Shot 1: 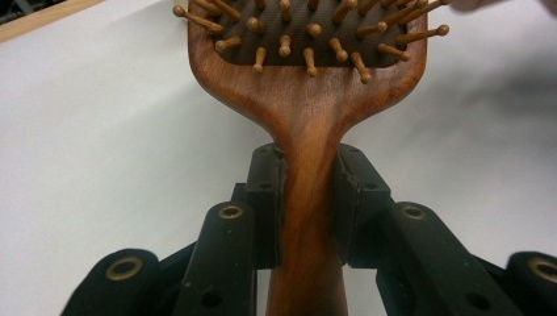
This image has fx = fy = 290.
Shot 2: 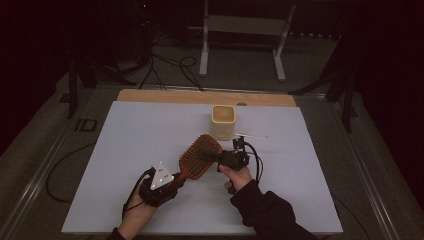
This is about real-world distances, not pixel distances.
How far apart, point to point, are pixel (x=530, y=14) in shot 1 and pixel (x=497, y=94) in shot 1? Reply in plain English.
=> It comes to 5.4 in.
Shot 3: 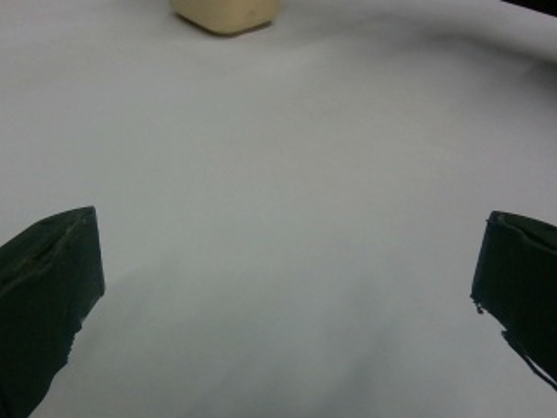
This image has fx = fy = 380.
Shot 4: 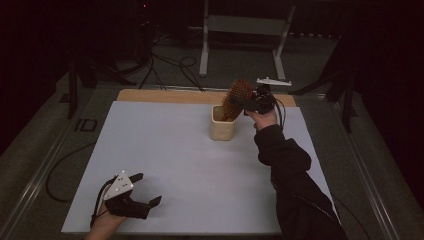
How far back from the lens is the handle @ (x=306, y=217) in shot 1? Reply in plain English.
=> About 3.3 in from the camera.
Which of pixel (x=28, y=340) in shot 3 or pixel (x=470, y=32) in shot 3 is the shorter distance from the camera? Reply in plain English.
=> Going with pixel (x=28, y=340) in shot 3.
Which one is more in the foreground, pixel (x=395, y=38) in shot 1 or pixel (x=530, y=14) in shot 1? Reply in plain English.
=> It's pixel (x=395, y=38) in shot 1.
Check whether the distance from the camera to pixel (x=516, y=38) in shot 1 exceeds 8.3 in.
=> Yes
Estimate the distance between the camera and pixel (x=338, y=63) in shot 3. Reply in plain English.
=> Roughly 12.7 in from the viewpoint.
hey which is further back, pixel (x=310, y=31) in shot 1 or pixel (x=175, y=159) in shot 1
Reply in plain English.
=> It would be pixel (x=175, y=159) in shot 1.
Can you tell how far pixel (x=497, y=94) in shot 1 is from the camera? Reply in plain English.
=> I'd estimate 8.8 in.
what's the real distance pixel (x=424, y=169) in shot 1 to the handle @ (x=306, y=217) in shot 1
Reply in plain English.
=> That's roughly 5.3 in.
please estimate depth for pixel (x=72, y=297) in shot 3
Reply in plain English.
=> 2.8 in, roughly.
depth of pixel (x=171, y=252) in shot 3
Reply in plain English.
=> Depth: 6.6 in.
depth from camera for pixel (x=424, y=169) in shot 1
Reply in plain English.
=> 7.4 in from the camera.
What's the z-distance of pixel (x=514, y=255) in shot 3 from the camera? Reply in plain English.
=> About 3.2 in from the camera.
